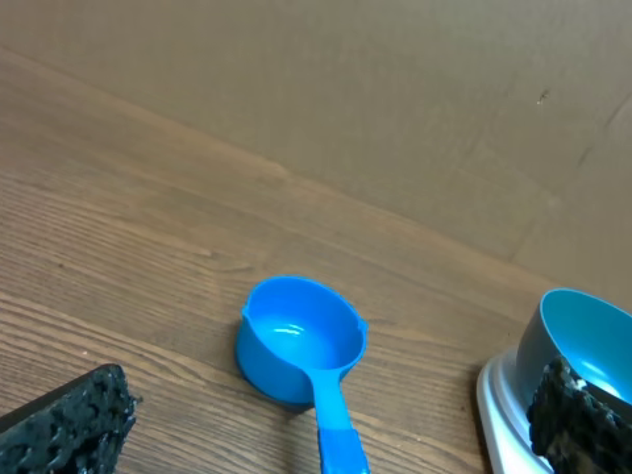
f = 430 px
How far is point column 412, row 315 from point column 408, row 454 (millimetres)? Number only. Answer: 160
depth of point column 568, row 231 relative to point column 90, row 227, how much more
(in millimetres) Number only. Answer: 251
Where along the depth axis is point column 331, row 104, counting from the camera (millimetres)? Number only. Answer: 570
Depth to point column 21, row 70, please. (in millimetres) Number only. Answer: 545
